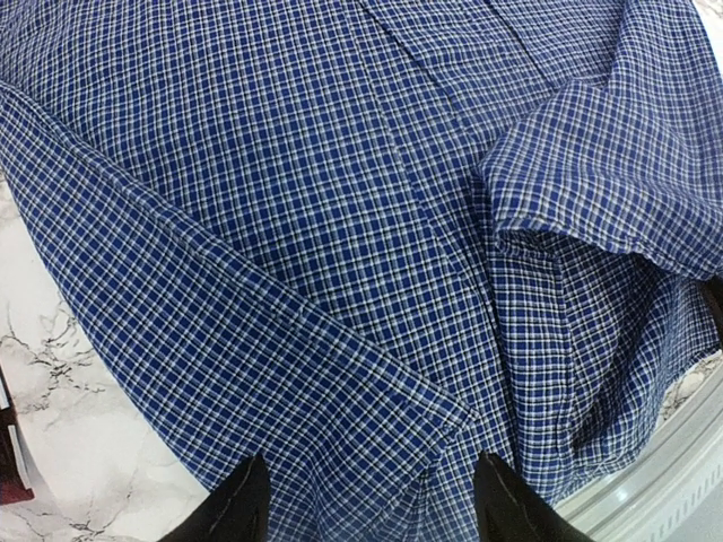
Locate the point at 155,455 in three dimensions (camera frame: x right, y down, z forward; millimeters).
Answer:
(-101, 84, 148)

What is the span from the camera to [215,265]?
5.38 inches

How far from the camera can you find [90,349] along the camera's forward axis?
14.5 centimetres

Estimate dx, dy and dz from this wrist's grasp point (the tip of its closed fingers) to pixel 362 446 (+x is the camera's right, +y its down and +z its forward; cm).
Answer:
(-0.4, 1.5, 5.2)

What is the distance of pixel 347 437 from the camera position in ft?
0.48

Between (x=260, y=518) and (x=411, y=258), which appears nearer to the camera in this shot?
(x=260, y=518)

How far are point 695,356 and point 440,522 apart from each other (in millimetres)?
192

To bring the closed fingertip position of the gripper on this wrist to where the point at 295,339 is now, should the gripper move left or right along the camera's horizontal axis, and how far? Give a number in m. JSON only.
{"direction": "left", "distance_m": 0.031}

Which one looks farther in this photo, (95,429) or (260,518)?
(95,429)

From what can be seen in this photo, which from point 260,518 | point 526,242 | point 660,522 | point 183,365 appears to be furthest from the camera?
point 660,522

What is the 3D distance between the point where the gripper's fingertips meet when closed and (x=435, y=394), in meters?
0.06

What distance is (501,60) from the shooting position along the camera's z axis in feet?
0.57

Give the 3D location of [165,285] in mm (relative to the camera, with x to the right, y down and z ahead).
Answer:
(-85, 3, 145)

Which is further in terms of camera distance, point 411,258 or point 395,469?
point 411,258

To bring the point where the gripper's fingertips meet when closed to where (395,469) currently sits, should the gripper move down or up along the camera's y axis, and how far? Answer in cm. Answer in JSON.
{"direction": "down", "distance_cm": 2.5}

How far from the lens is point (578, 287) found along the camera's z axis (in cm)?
17.3

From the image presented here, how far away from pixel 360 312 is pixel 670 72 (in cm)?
23.8

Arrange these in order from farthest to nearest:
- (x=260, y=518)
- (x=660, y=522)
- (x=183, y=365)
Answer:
1. (x=660, y=522)
2. (x=183, y=365)
3. (x=260, y=518)

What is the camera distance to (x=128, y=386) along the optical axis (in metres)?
0.13

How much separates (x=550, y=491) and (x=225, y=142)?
0.750ft

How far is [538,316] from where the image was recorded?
164 millimetres

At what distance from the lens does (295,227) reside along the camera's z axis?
154 millimetres

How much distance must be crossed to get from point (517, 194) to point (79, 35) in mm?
238

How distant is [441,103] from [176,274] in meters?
0.14

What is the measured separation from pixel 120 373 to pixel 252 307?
2.56 inches

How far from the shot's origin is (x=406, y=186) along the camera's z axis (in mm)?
164

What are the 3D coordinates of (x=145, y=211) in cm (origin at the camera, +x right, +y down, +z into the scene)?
(-9.6, -2.9, 14.3)
